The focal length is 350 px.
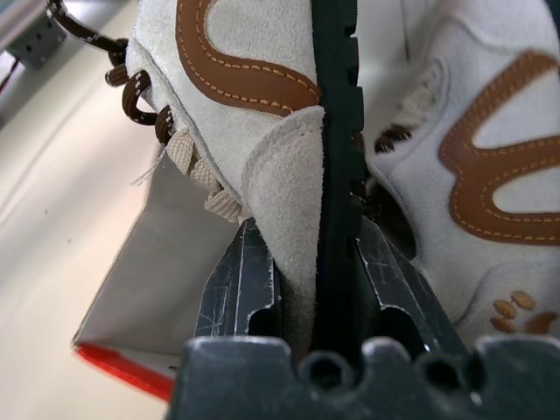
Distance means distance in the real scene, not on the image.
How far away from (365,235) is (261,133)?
0.106 feet

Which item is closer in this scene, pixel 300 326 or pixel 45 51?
pixel 300 326

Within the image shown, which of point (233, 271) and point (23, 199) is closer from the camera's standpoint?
point (233, 271)

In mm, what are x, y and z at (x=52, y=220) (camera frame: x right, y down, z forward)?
(-204, 8, 315)

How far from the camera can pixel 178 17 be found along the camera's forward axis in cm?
9.2

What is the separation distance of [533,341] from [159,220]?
0.124m

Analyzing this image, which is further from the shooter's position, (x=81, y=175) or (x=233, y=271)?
(x=81, y=175)

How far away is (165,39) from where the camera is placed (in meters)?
0.096

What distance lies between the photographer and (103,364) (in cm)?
11.2

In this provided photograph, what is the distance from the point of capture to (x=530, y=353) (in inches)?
1.97

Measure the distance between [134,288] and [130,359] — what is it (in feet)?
0.088

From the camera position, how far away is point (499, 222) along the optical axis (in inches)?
3.51

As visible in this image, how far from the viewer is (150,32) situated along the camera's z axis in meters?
0.101

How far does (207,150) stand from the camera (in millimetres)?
90

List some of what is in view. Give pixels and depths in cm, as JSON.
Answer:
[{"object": "shoes", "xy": [262, 132], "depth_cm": 7.8}]

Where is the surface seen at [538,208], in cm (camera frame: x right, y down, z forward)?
(6.7, -0.1, 8.8)

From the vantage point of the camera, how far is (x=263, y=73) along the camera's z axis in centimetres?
8.0

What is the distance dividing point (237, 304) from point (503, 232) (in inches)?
2.83
